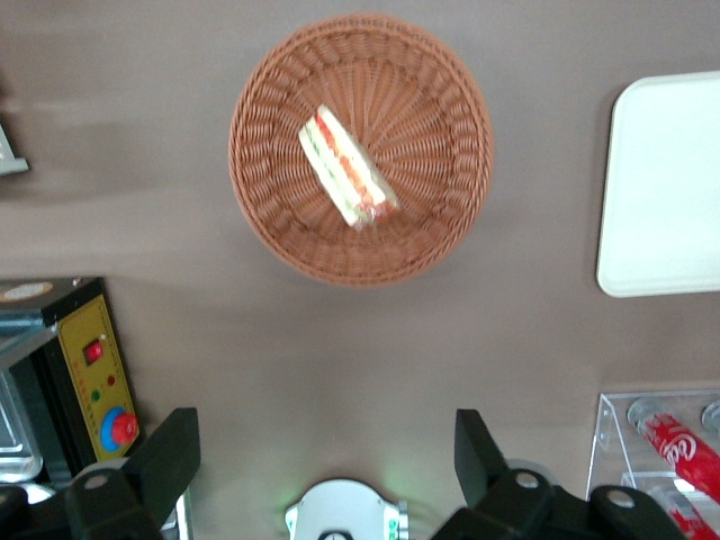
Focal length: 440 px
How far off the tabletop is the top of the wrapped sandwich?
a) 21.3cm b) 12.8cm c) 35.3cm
b
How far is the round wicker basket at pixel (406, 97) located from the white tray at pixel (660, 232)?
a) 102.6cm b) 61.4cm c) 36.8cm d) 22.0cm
c
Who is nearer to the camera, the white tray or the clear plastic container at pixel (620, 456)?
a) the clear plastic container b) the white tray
b
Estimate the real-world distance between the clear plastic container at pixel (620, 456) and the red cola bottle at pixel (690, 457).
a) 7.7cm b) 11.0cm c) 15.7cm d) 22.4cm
c
